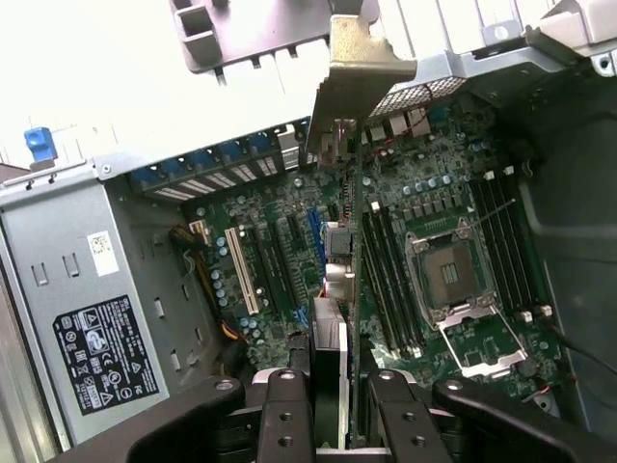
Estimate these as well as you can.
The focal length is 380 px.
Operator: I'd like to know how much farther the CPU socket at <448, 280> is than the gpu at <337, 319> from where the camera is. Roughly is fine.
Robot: The CPU socket at <448, 280> is farther by 24 centimetres.
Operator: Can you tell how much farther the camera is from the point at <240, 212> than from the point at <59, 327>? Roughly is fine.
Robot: About 15 centimetres further away.
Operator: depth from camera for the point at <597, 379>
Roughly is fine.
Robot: Around 35 centimetres.
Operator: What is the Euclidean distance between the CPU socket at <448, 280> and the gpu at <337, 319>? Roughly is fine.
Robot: 28 centimetres
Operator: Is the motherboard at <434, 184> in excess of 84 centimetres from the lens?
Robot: nope
